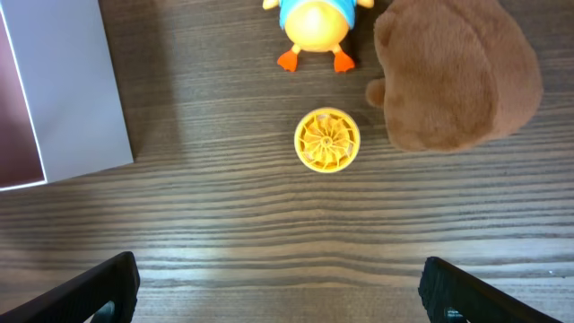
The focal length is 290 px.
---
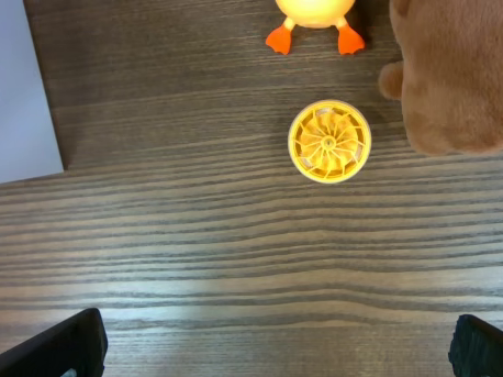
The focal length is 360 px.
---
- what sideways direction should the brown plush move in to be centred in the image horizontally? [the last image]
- left
